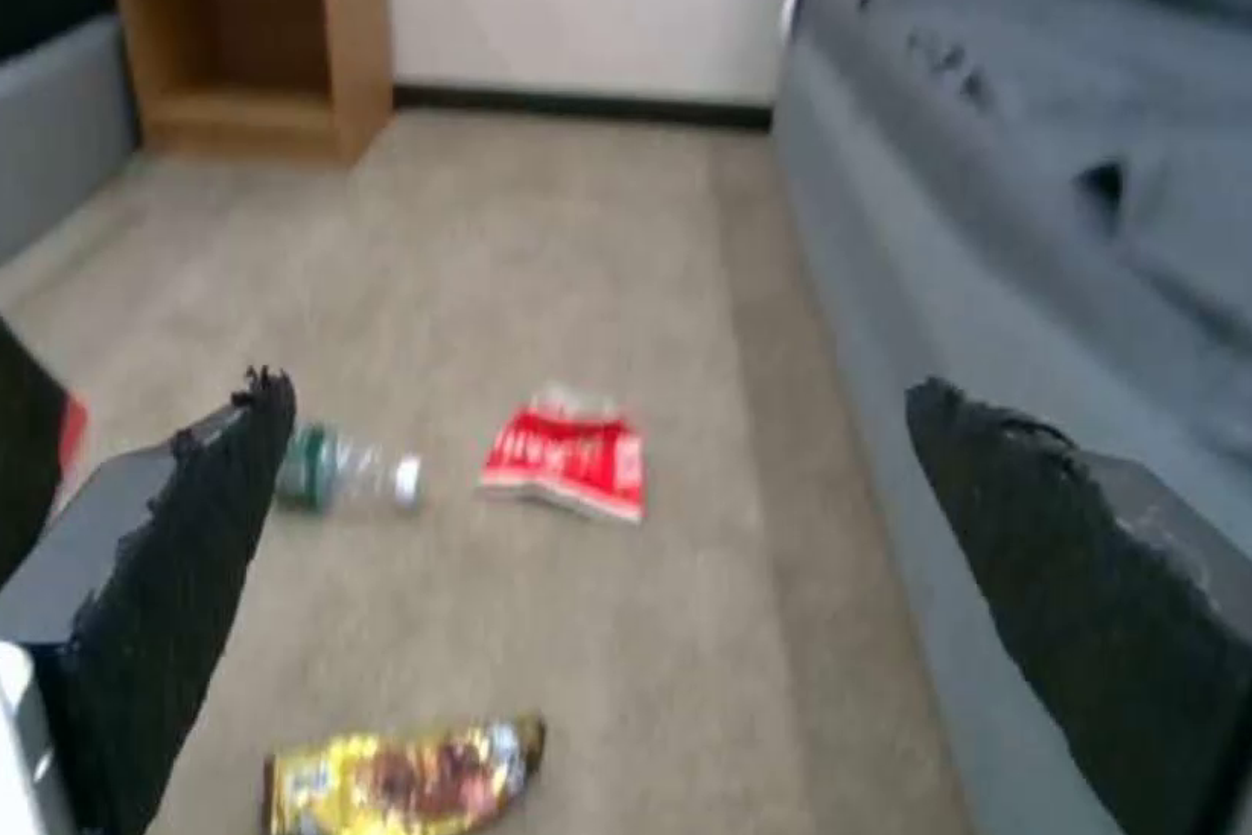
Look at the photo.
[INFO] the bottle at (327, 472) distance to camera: 72 cm
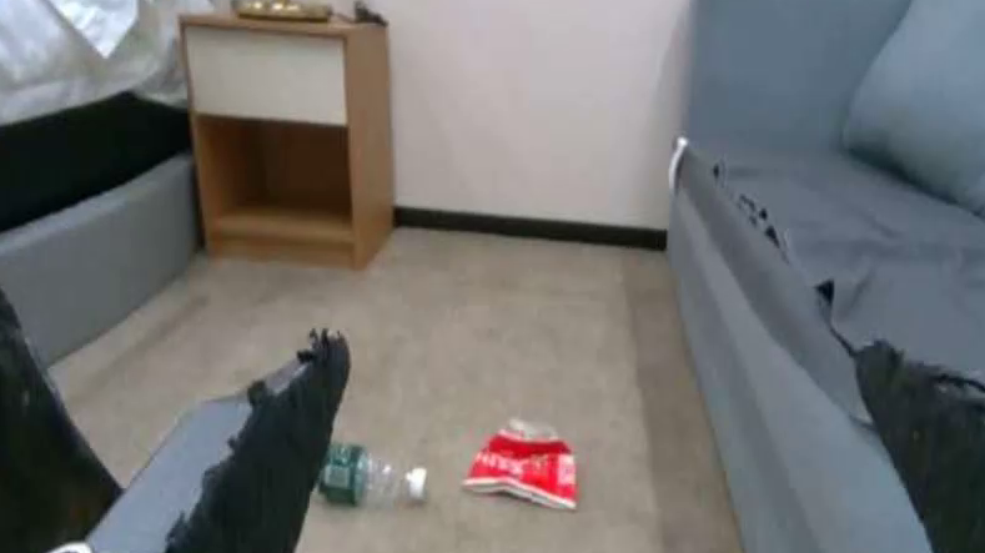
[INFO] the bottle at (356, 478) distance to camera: 86 cm
